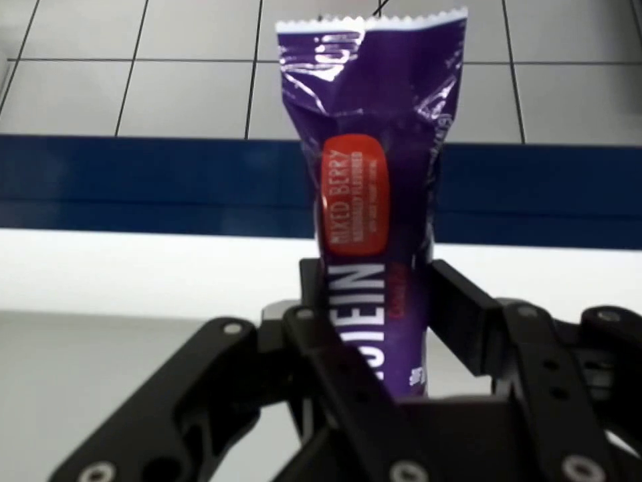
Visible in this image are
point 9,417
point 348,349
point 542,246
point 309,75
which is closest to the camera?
point 348,349

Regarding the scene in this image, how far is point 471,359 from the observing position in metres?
0.136

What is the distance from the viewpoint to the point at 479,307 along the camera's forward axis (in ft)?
0.437

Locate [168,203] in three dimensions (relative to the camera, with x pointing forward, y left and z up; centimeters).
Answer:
(31.1, 9.9, 2.4)

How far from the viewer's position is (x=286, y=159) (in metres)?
0.321

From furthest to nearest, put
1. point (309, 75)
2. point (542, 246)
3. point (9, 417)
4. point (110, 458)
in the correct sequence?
point (9, 417) → point (542, 246) → point (309, 75) → point (110, 458)

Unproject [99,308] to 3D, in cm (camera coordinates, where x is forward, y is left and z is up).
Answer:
(50.3, 23.4, -7.1)

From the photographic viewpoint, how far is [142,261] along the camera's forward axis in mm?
353

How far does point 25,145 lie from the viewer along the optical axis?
0.331m

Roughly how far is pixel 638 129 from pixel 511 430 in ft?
2.782

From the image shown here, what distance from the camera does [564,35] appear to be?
853 millimetres

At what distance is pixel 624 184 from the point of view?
312 millimetres

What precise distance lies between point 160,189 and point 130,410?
0.799 ft

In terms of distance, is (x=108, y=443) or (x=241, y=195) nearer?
(x=108, y=443)

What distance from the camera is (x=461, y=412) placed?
97 mm

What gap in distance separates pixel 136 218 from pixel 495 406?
263mm

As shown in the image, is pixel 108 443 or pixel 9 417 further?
pixel 9 417

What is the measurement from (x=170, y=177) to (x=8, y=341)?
44.1 cm

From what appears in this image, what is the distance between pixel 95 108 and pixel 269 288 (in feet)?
2.053

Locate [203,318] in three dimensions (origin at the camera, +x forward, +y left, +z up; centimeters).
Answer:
(52.8, 12.9, -8.5)

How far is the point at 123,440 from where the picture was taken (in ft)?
0.275

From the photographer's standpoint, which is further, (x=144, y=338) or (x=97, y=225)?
(x=144, y=338)

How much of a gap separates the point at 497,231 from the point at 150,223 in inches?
8.45
